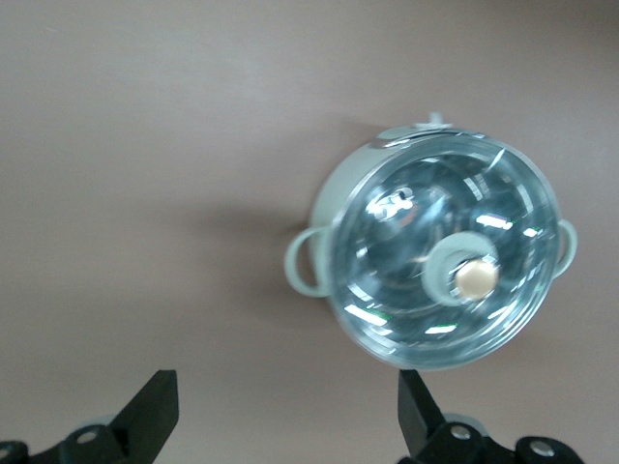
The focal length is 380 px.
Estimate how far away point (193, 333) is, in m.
0.487
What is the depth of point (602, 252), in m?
0.544
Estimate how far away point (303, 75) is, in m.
0.432
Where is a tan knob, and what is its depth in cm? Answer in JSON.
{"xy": [478, 275], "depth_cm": 30.4}
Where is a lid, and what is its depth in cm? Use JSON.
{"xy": [446, 244], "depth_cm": 32.0}
